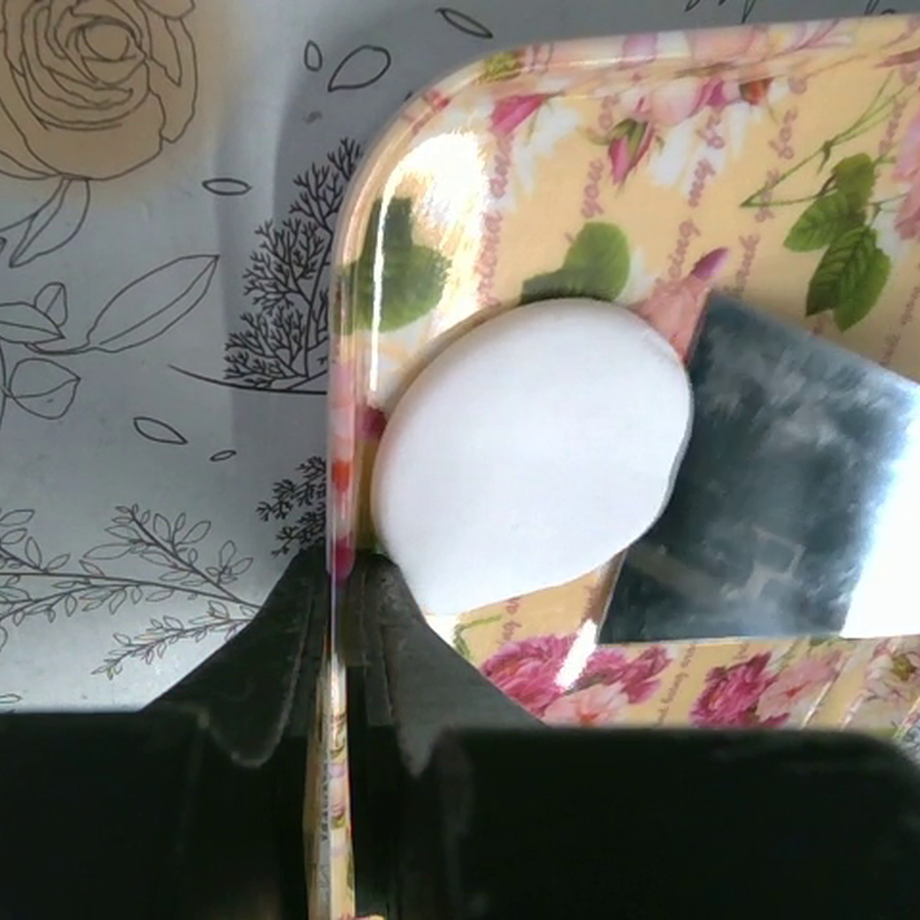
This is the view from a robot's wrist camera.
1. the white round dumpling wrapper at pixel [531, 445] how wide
6.0 cm
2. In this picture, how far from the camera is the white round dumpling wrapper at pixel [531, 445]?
13.8 cm
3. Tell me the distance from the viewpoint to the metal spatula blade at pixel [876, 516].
16.2 cm
